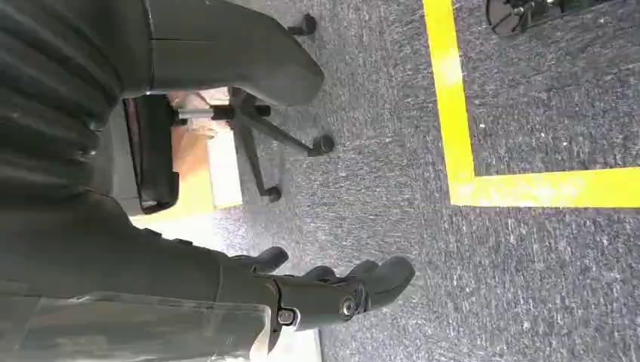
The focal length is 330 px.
Distance of point (300, 240) from the lens? Approximately 1.25 m
Point (300, 240) and point (508, 86): distance? Approximately 0.86 m
So how far away from us is point (293, 249) in this picture? Approximately 1.29 m
Could you estimate how far point (337, 185) is from the camera? Approximately 1.04 m
Which is farther away in this picture, point (213, 207) or point (508, 86)? Point (213, 207)
